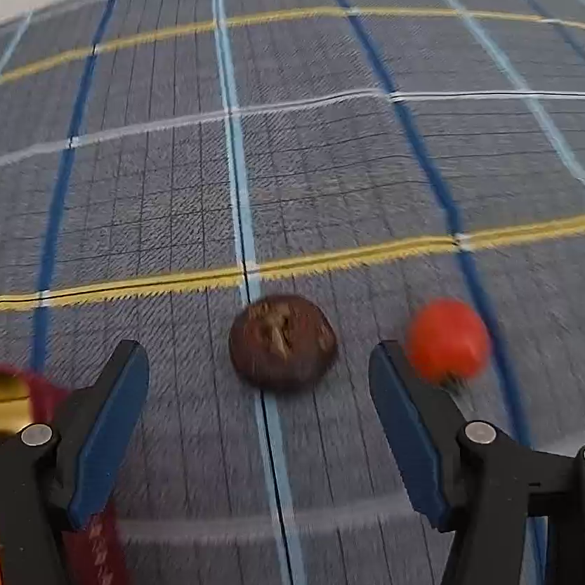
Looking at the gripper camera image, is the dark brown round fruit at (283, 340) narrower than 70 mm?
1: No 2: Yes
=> 2: Yes
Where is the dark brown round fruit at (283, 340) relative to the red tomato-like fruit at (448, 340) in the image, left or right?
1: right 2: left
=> 2: left
